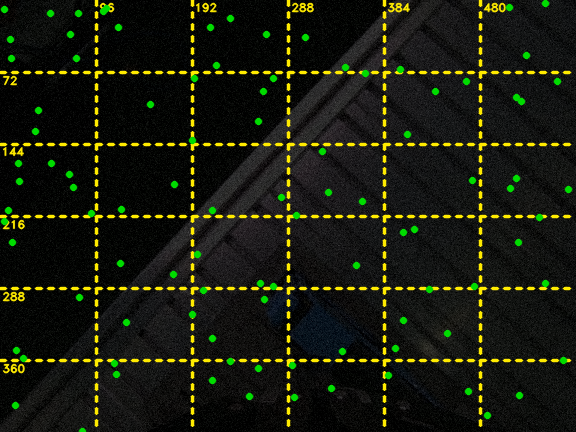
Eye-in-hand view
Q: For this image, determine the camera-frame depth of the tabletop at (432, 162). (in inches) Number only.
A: 13
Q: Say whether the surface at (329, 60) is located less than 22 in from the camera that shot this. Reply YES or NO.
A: NO
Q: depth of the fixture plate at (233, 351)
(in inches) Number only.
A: 13
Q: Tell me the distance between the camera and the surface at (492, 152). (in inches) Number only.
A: 13
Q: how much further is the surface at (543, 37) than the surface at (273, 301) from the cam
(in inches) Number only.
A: 5
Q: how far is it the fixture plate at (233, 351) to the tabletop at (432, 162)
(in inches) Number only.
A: 10
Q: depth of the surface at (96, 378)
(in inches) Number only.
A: 13
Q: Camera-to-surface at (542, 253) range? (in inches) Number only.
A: 13
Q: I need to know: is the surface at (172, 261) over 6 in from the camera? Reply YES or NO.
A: YES
